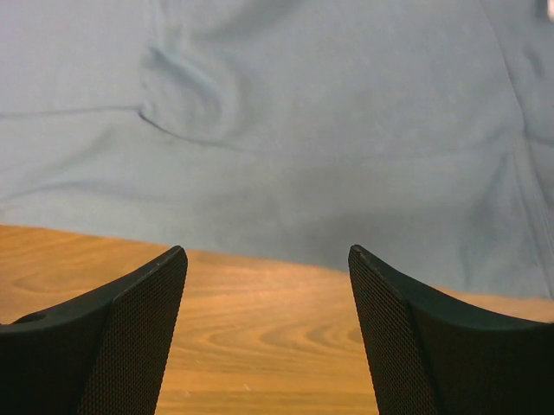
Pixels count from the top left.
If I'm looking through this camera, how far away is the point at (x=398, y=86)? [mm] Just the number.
196
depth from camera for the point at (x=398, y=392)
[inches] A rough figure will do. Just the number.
4
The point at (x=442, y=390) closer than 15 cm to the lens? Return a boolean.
True
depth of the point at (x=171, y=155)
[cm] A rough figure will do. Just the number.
25
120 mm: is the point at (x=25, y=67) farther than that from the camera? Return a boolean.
True
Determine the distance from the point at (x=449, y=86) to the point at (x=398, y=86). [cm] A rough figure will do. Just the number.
3
